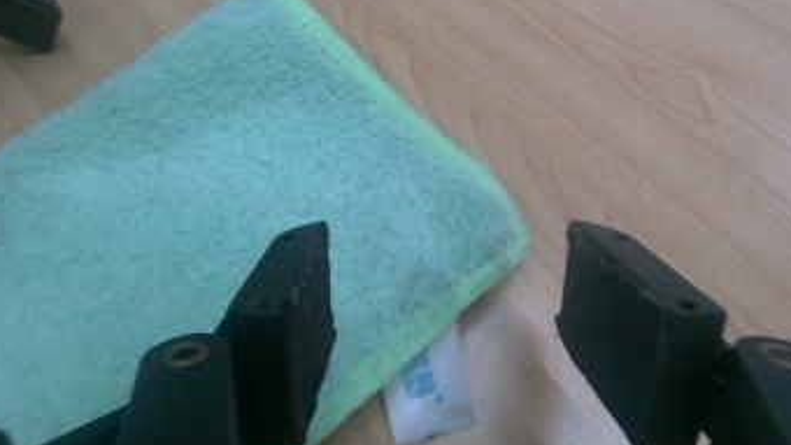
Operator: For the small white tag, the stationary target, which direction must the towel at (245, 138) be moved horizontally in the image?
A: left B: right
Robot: B: right
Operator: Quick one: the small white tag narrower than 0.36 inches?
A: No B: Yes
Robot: A: No
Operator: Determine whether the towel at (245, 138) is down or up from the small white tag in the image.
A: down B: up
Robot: B: up
